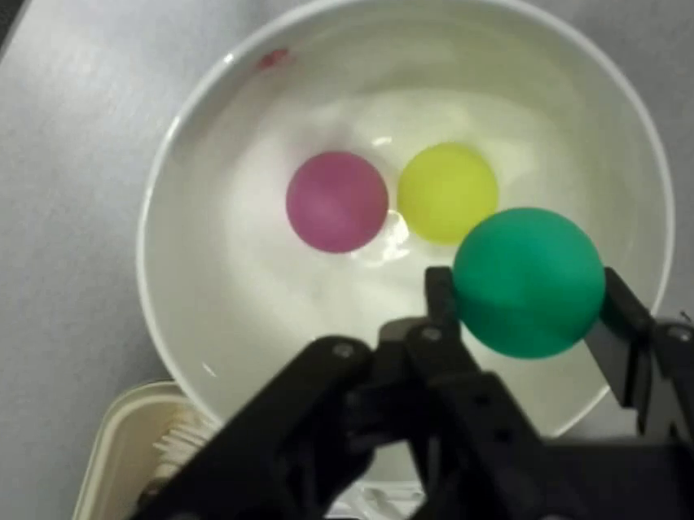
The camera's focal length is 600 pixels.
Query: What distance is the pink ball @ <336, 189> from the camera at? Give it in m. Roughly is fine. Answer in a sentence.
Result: Relative to the camera, the pink ball @ <336, 189> sits at a depth of 0.22 metres.
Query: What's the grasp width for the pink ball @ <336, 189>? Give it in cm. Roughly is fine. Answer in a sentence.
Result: Edge to edge, the pink ball @ <336, 189> spans 4 centimetres.
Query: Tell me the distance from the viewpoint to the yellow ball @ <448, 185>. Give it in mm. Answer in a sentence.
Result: From where the picture was taken, the yellow ball @ <448, 185> is about 227 millimetres away.
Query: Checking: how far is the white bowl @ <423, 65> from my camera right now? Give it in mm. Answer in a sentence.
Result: The camera sees the white bowl @ <423, 65> at a depth of 219 millimetres.
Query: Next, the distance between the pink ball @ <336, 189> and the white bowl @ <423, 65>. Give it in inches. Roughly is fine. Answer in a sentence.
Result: A string stretched from the pink ball @ <336, 189> to the white bowl @ <423, 65> would measure 2 inches.
